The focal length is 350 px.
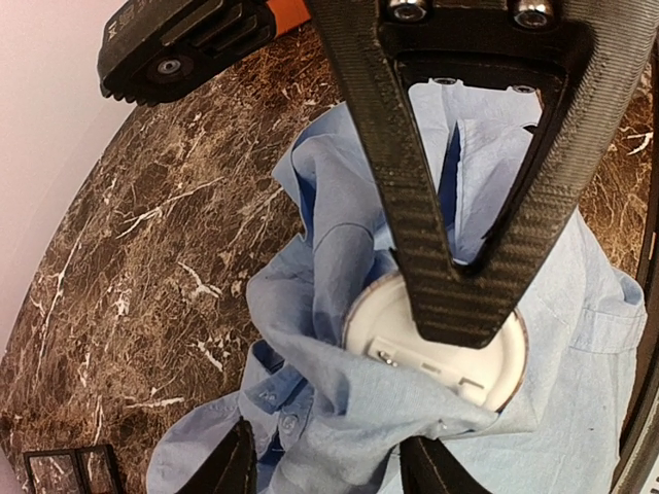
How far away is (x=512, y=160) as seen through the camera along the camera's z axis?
8.96 inches

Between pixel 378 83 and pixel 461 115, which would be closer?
pixel 378 83

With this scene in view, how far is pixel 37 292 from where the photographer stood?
435 millimetres

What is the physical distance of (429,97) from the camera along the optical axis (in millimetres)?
310

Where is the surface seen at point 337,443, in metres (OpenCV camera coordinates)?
(0.004, 0.045, 0.073)

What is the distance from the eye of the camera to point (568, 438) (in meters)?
0.190

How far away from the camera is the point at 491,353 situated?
6.6 cm

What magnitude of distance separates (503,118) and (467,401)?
0.307 metres

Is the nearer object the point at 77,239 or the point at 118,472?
the point at 118,472

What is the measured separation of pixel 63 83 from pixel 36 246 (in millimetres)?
274

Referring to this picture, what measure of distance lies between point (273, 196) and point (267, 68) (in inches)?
8.18

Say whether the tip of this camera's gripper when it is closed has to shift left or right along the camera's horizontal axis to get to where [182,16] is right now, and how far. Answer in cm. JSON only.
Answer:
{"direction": "left", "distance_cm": 3.6}

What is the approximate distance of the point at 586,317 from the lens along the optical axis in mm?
203

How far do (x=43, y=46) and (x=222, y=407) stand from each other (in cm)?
54.9

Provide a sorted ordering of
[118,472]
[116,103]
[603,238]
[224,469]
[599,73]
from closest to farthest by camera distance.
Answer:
[599,73]
[224,469]
[603,238]
[118,472]
[116,103]

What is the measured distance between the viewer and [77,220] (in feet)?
1.479

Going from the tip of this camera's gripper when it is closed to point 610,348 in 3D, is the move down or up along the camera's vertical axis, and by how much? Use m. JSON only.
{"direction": "down", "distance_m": 0.023}

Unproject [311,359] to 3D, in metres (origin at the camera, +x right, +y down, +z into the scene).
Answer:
(-0.002, 0.027, 0.082)

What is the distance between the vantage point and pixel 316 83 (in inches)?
15.44

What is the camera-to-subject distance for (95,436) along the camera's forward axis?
31.9 centimetres

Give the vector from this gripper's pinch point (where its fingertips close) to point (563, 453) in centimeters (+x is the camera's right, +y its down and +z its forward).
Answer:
(17.9, 9.9, 9.6)

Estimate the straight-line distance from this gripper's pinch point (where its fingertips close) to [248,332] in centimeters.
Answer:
22.8

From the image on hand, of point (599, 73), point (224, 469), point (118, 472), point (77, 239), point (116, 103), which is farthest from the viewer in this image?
point (116, 103)

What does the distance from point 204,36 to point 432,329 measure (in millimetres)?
89

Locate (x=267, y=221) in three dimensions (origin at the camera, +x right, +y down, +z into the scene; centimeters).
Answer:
(-5.2, -2.6, 34.3)

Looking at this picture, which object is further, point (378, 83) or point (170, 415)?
point (170, 415)

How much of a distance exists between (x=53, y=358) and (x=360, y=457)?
0.504m
